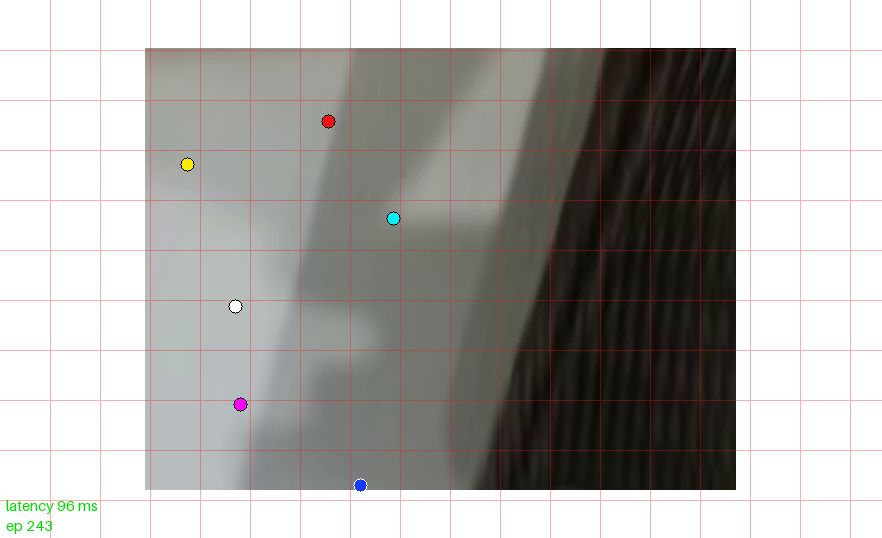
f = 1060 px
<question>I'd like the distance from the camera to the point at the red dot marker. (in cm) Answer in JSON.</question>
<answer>{"value_cm": 37.7}</answer>
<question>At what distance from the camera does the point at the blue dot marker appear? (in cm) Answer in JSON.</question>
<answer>{"value_cm": 37.5}</answer>
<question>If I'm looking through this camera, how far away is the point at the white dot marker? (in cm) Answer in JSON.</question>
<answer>{"value_cm": 37.6}</answer>
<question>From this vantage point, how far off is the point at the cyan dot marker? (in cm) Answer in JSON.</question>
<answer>{"value_cm": 37.6}</answer>
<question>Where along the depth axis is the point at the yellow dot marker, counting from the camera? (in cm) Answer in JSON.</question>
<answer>{"value_cm": 37.6}</answer>
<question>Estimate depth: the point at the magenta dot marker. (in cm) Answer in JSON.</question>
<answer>{"value_cm": 37.6}</answer>
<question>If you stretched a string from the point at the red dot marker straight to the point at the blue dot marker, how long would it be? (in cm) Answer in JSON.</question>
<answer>{"value_cm": 13.0}</answer>
